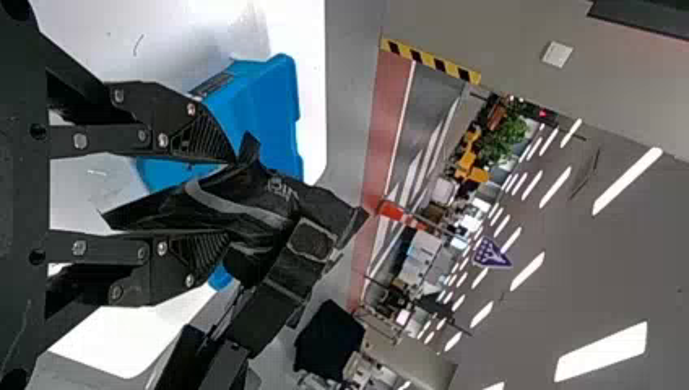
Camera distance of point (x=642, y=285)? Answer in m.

2.92 m

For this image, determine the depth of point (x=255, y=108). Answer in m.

0.53 m

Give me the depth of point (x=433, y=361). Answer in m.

6.97 m

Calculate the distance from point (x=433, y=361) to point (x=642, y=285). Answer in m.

4.86 m

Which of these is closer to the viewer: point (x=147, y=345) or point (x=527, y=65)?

Point (x=147, y=345)

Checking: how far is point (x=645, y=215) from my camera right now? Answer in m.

3.42 m

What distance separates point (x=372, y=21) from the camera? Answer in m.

2.49 m

